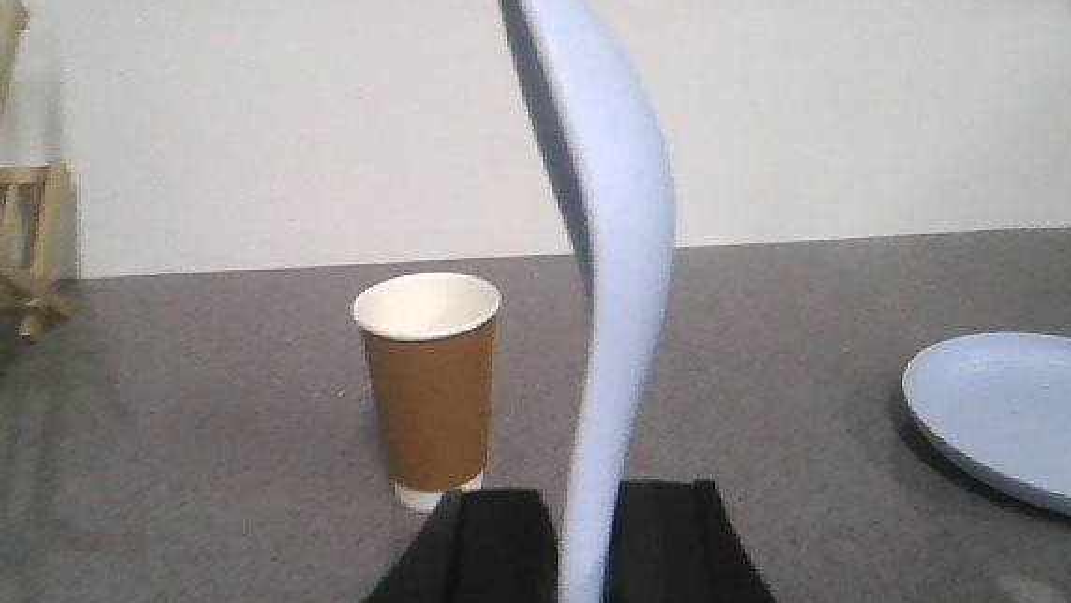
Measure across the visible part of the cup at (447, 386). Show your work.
Physical span ~ 7.1 cm
Edge pixels: (375, 403), (492, 376)
Apparent span = sqrt((492 - 375)**2 + (403 - 376)**2) = 120 px
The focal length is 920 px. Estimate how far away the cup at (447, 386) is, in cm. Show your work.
Depth = focal length * physical span / apparent span = 920 * 7.1 / 120 = 54.4 cm
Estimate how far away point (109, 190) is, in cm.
89.7
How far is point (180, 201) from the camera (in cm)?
90.9
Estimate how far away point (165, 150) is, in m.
0.887
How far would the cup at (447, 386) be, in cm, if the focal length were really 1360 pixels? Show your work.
Depth = focal length * physical span / apparent span = 1360 * 7.1 / 120 = 80.5 cm
